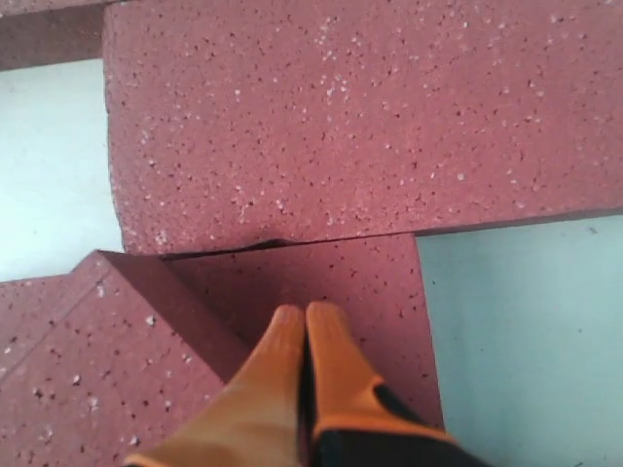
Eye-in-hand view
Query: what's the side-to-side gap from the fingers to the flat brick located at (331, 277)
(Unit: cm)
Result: right by 1.0
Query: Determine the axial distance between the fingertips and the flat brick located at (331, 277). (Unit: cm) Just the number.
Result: 6.8
